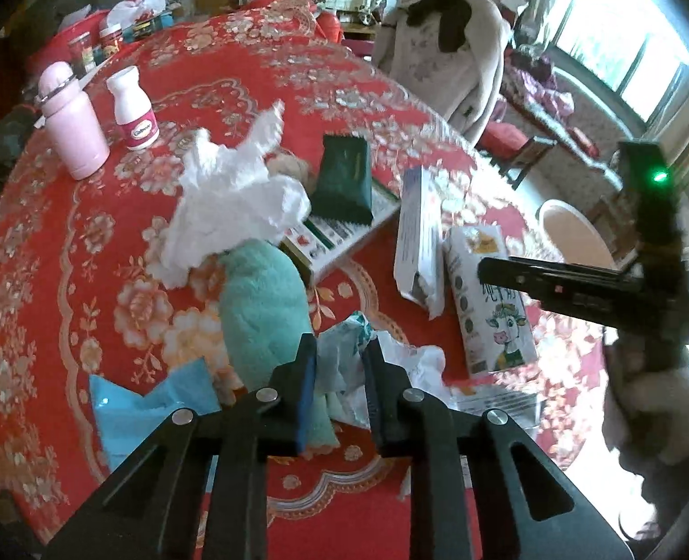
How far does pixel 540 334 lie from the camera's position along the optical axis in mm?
220

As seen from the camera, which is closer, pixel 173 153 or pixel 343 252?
pixel 343 252

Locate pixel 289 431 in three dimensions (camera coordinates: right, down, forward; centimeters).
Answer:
(-1.5, 4.1, 6.6)

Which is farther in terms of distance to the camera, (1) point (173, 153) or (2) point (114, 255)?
(1) point (173, 153)

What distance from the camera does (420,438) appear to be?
0.205 ft

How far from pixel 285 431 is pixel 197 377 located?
4.10 inches

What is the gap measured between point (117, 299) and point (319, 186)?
190mm

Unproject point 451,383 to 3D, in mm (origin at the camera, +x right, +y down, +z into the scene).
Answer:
(81, 78, 188)

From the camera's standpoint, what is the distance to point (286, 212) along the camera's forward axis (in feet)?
0.499

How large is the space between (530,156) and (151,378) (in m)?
1.733

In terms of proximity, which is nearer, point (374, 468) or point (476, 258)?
point (374, 468)

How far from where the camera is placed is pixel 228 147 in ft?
0.872

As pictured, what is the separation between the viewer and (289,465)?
148mm

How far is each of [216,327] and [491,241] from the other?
22.1 centimetres

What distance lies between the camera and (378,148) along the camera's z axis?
0.976ft

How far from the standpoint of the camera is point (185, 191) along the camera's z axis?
0.175 metres

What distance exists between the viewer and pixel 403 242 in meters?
0.196
